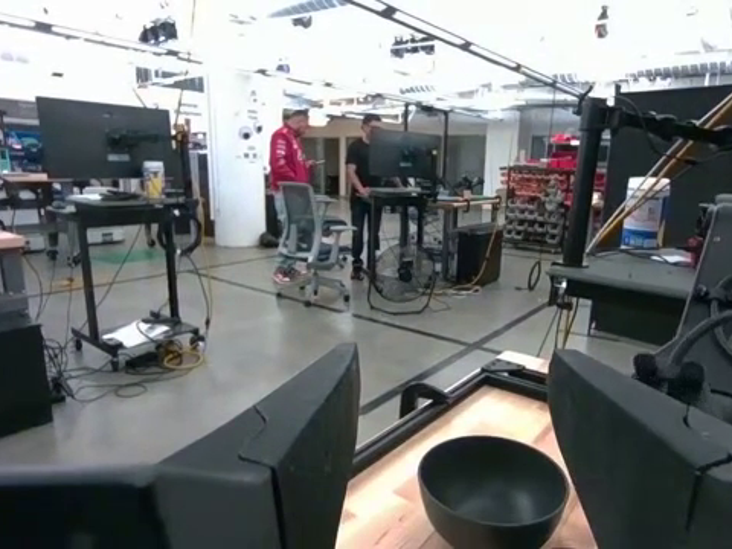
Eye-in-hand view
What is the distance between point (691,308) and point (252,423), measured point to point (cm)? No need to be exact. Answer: 40 cm
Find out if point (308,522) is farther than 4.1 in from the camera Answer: no
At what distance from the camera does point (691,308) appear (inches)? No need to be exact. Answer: 14 in
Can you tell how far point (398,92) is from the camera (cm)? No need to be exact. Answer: 571 cm
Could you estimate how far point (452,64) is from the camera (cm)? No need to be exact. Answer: 553 cm
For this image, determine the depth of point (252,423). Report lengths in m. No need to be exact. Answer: 0.07 m
